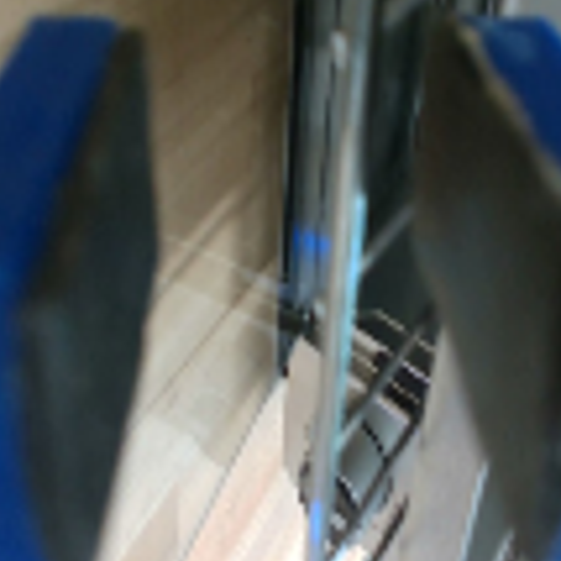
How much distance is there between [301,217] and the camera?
25.0 cm

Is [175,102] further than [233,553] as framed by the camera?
No

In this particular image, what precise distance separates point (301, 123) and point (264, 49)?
0.027 metres

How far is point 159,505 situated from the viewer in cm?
24.6

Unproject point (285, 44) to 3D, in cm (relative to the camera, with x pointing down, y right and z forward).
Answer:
(-6.2, 0.2, 22.7)

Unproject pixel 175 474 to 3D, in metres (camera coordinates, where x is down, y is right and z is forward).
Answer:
(0.056, -0.040, 0.249)

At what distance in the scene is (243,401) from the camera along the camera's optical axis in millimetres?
285

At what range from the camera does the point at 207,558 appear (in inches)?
12.20

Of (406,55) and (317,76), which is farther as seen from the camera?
(406,55)

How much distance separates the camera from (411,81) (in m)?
0.300

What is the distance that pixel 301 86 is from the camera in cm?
22.9

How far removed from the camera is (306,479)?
0.267 meters

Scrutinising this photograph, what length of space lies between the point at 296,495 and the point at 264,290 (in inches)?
6.68

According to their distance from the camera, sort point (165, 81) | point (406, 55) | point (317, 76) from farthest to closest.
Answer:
point (406, 55)
point (317, 76)
point (165, 81)

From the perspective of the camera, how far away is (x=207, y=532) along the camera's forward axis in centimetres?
30.0

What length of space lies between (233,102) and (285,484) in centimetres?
22.0

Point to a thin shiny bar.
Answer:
[343, 259]
